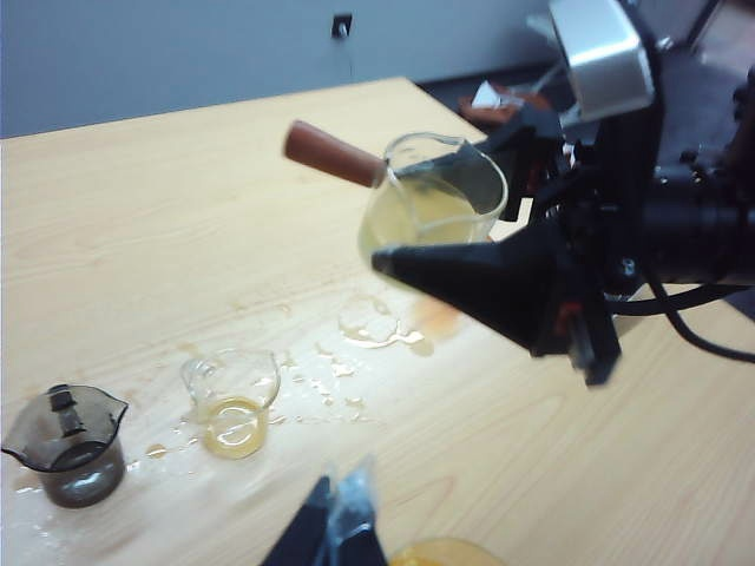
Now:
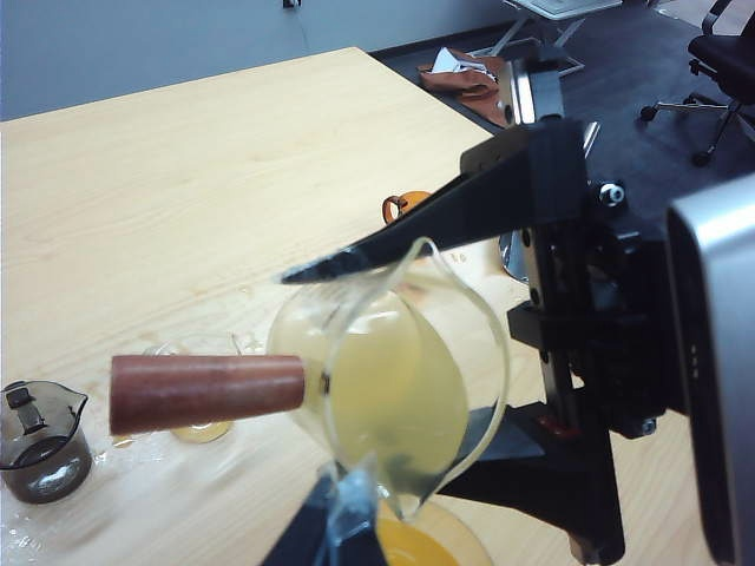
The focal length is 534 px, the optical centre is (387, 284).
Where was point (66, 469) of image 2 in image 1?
[100, 475]
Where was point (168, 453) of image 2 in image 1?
[198, 468]
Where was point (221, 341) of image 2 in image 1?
[258, 358]
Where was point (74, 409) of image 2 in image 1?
[114, 417]
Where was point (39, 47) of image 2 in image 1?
[96, 61]
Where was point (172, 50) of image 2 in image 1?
[222, 71]
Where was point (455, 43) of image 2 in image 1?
[497, 77]
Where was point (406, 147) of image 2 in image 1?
hidden
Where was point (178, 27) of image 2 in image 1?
[230, 50]
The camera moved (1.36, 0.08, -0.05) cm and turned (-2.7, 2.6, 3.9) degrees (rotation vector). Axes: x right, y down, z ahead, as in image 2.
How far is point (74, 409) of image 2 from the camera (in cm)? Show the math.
In image 1: (114, 417)
Lens distortion: small
Corrected for the turn = (114, 417) rotated by (2.7, -2.6, -3.9) degrees = (95, 413)
Parallax in x = 95 - 74 = 21 px
Pixels from centre = 95 - 387 = -292 px
Depth = (focal length * move right - pixels from centre * move ahead) / parallax = (534 * 1.36 - (-292) * (-0.05)) / 21 = (726.24 - 14.6) / 21 = 711.64 / 21 = 33.9 cm
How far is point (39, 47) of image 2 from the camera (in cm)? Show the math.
In image 1: (96, 61)
Lens distortion: small
Corrected for the turn = (96, 61) rotated by (2.7, -2.6, -3.9) degrees = (41, 47)
Parallax in x = 41 - 39 = 2 px, too small to triangulate
Depth: about 162.3 cm
